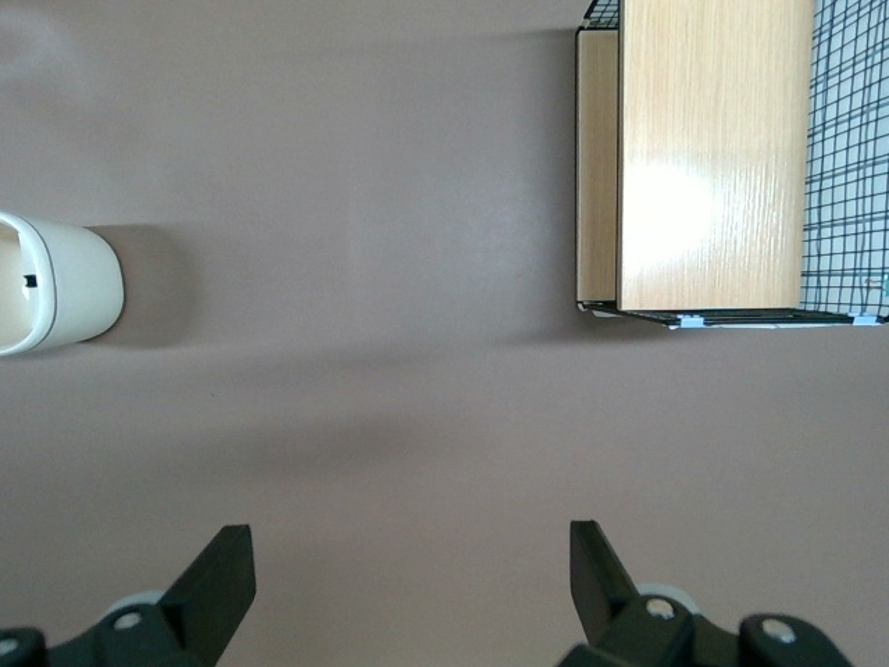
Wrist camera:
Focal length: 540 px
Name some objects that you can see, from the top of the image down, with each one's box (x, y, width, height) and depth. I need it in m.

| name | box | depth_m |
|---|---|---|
| light wooden board | [618, 0, 196, 310] | 0.433 |
| black wire rack | [801, 0, 88, 317] | 0.398 |
| light wooden board | [576, 31, 44, 271] | 0.561 |
| white cup | [0, 211, 124, 145] | 0.486 |

